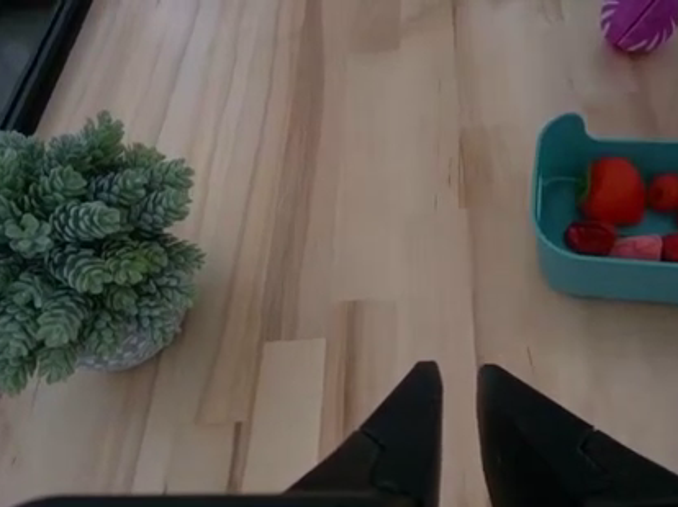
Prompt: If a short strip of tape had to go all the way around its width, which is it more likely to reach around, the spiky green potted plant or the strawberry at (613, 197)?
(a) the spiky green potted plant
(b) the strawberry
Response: b

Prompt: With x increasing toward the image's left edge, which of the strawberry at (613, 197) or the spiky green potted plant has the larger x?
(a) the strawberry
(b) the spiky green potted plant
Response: b

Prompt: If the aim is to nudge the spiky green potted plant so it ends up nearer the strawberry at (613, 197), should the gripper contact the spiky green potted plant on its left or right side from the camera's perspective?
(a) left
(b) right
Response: a

